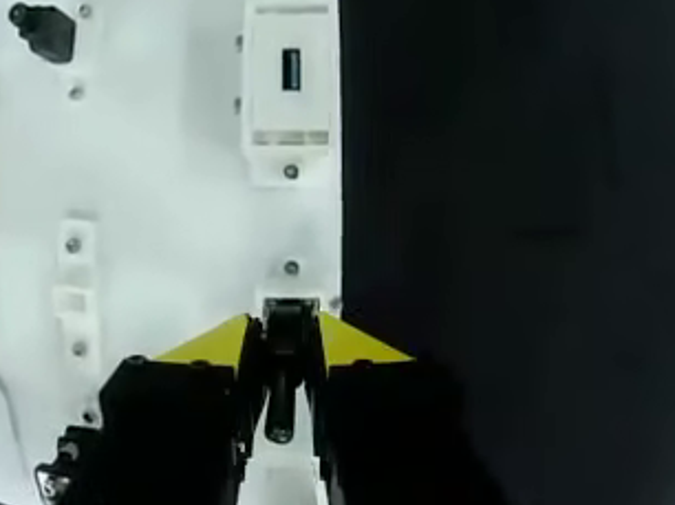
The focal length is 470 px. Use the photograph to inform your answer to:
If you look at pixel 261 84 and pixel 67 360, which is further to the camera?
pixel 67 360

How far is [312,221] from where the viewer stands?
150 mm

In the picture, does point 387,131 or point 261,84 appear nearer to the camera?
point 261,84

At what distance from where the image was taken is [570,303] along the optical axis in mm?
170

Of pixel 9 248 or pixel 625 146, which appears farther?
pixel 625 146

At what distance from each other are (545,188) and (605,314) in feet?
0.205

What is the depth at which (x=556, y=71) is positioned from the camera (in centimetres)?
15.7

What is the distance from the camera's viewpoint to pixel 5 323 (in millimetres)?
145

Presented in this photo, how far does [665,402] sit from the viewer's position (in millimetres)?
185

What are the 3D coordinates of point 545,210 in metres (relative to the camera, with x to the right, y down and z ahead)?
(0.078, -0.013, 0.163)

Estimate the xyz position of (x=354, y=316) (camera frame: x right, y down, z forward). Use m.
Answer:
(0.006, 0.022, 0.162)

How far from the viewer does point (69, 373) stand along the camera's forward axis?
0.150 metres

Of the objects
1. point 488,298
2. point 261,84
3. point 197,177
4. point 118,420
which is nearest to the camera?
point 118,420

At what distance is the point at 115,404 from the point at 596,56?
0.197 metres

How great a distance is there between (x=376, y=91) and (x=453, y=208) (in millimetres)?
49

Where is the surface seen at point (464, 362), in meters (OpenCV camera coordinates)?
(0.047, 0.043, 0.168)

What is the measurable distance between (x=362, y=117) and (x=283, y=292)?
6.4cm

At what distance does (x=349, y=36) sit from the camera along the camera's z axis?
0.149 m

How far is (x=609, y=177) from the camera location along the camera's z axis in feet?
0.539

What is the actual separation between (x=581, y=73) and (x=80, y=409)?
233 millimetres

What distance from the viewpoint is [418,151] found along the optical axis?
0.156 metres

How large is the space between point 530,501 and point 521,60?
193mm

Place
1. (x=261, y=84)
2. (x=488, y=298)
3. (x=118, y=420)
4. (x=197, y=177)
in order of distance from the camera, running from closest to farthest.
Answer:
1. (x=118, y=420)
2. (x=261, y=84)
3. (x=197, y=177)
4. (x=488, y=298)
